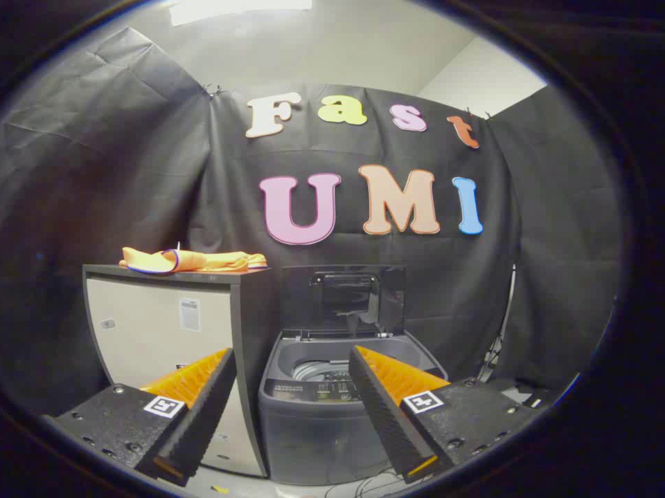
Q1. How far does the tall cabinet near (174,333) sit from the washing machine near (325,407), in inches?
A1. Around 10.6 in

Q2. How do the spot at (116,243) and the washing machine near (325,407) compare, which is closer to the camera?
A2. The washing machine near (325,407)

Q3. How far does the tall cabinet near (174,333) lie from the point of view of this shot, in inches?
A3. Around 10.5 in

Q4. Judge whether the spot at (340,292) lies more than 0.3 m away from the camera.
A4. Yes

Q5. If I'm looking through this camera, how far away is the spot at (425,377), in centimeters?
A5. Around 9.7 cm

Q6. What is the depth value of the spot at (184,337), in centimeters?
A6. Around 26.8 cm

